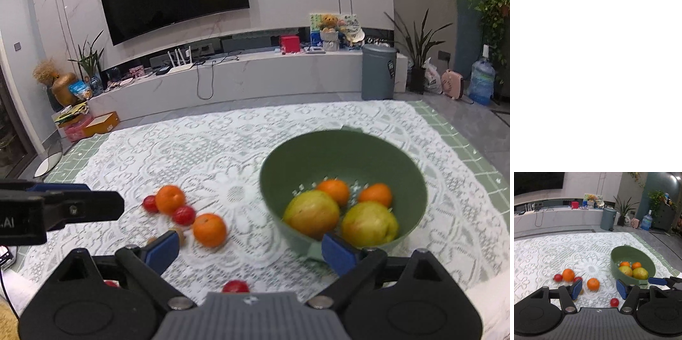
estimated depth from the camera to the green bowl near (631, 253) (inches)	17.5
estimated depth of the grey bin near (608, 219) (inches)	66.0
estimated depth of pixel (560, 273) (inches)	13.9
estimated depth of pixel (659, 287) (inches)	14.4
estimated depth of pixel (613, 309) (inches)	2.4
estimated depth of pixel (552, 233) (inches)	56.0
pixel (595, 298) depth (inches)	11.7
